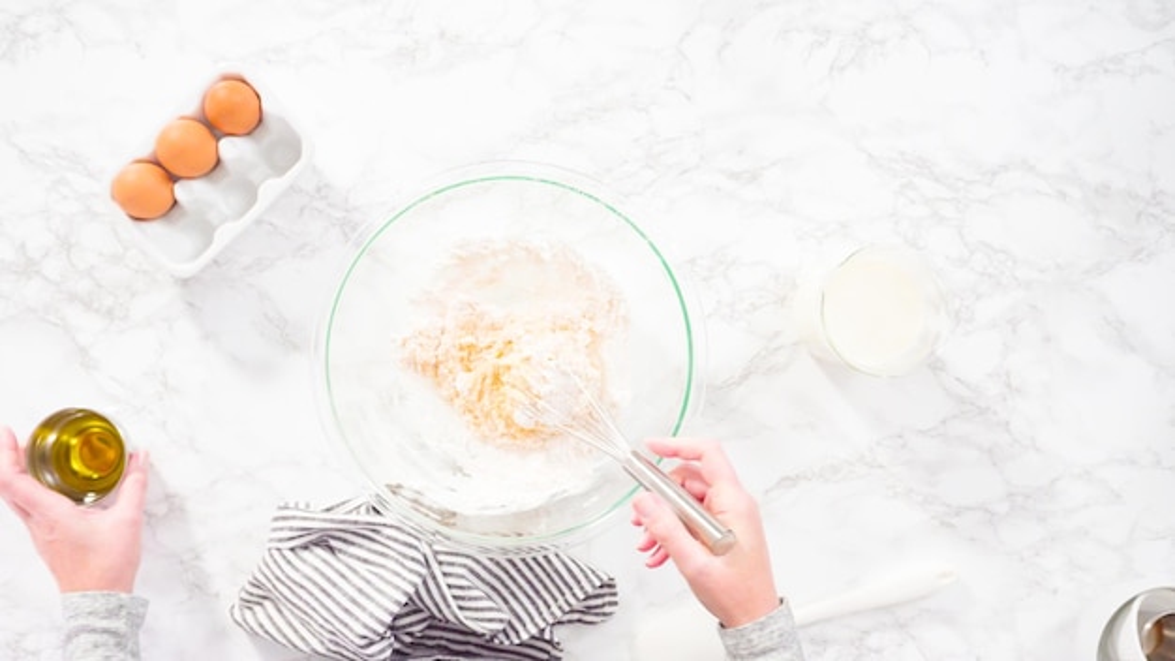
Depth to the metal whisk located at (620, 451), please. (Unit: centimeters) 100
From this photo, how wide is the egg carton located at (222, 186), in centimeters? 9
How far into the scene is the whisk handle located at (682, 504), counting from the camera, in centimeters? 96
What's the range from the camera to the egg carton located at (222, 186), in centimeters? 107
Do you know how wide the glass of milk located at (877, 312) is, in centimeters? 9
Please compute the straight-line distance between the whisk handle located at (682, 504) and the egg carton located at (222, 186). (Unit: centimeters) 39
